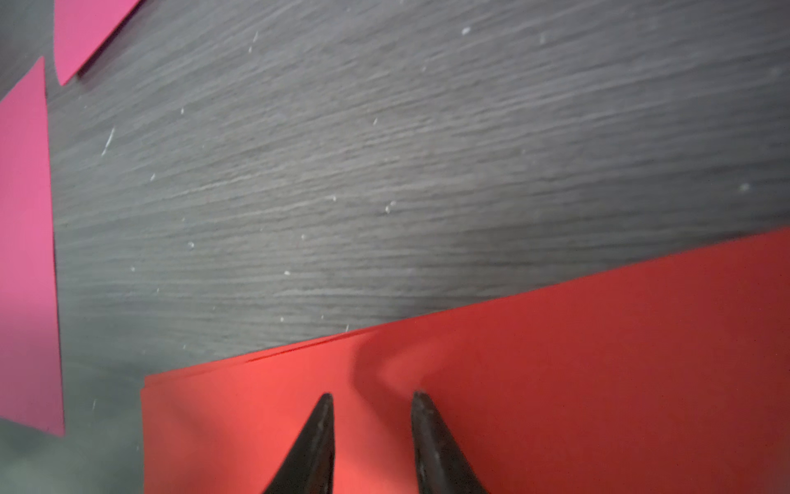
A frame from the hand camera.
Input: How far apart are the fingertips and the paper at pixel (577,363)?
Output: 6.1 cm.
